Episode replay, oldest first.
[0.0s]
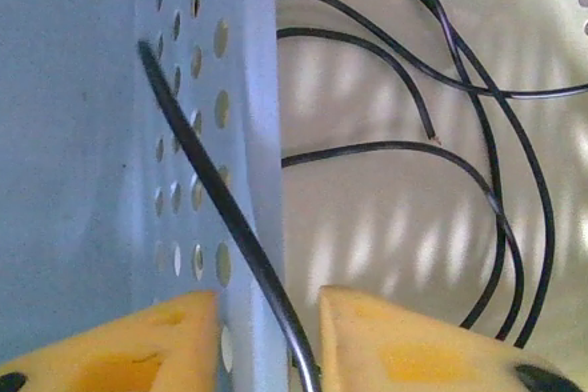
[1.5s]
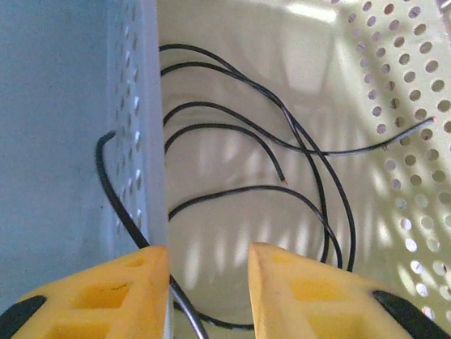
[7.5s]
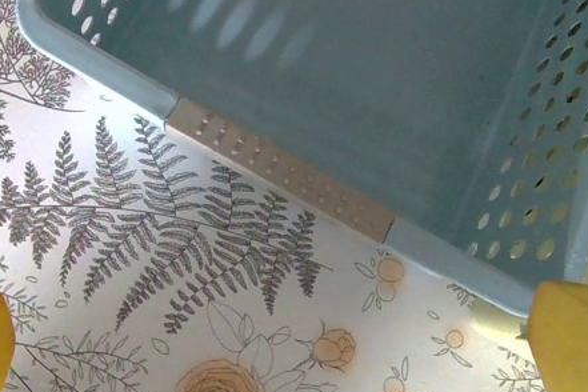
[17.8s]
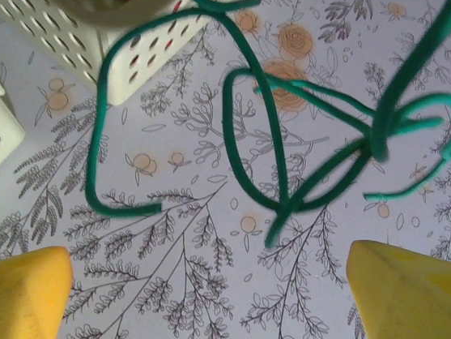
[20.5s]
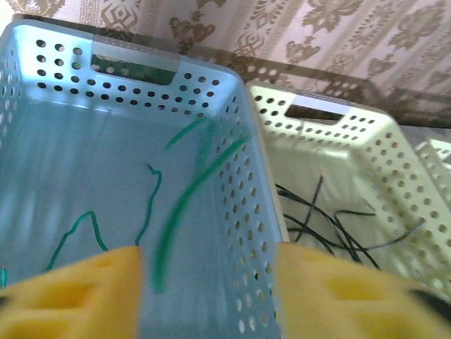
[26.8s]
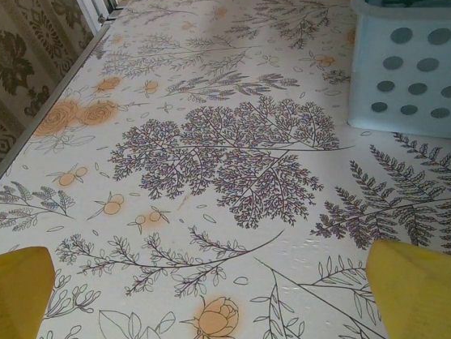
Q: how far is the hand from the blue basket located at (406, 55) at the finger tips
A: 134 mm away.
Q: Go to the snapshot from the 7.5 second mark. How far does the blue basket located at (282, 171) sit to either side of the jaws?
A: I'd say 5 mm right.
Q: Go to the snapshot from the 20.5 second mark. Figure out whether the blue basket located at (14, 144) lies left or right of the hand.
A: Going by the photo, left.
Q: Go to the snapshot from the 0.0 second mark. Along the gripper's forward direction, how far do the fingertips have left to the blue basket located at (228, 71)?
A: It's 20 mm.
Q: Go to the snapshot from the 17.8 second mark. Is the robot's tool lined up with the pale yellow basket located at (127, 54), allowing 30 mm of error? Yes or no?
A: no
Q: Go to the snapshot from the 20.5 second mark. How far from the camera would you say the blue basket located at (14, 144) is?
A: Somewhere near 274 mm.
